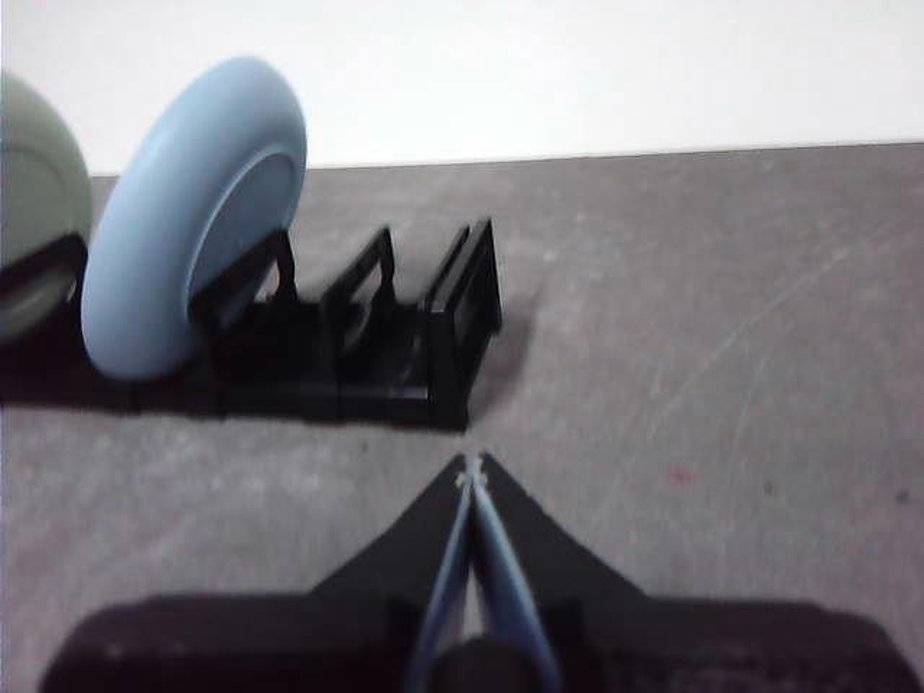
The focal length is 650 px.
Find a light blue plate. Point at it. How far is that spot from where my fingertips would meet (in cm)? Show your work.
Where the fingertips would meet: pixel (473, 470), depth ≈ 13.4 cm
Light blue plate: pixel (212, 179), depth ≈ 31.2 cm
Forward = object depth − fingertip depth = 31.2 − 13.4 = 17.8 cm
Right of the fingertips ≈ -12.4 cm
Down from the fingertips ≈ -10.5 cm
Total distance = √(forward² + right² + down²) = √(17.8² + (-12.4)² + (-10.5)²) = 24.1 cm
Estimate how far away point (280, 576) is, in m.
0.28
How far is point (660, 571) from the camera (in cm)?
26.0
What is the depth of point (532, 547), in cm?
9.1
